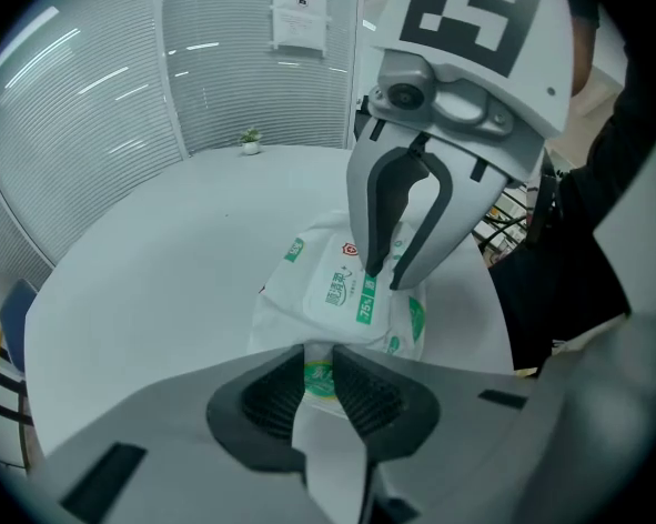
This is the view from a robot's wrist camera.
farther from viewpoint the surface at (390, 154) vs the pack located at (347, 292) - the pack located at (347, 292)
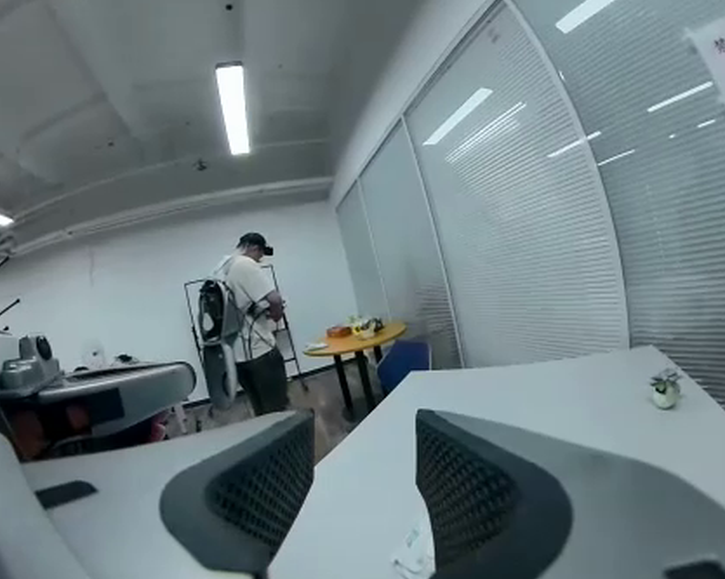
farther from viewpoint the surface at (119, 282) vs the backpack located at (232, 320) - the surface at (119, 282)
